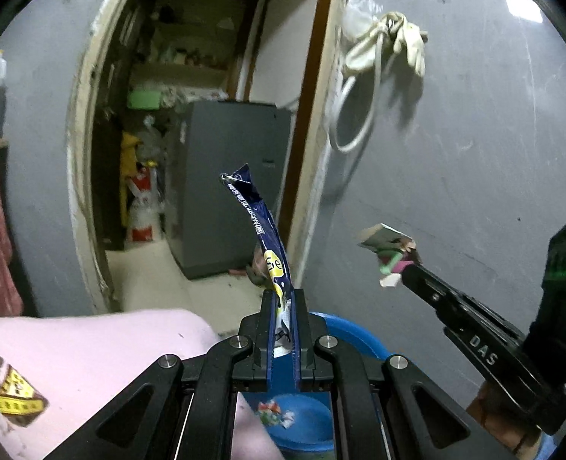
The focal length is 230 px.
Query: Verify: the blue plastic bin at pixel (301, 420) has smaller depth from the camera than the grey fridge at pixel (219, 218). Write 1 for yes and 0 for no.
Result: 1
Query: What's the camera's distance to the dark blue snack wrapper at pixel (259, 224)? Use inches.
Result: 5.1 inches
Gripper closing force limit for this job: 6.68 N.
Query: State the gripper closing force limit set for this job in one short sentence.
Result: The gripper closing force limit is 6.68 N.
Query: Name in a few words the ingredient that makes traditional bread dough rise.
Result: yeast
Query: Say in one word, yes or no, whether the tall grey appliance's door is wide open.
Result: no
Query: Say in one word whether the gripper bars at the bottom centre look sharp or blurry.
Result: sharp
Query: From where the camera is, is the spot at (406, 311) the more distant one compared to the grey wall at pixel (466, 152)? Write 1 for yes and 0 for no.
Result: 1
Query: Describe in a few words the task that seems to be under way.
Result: putting wrappers in a bin
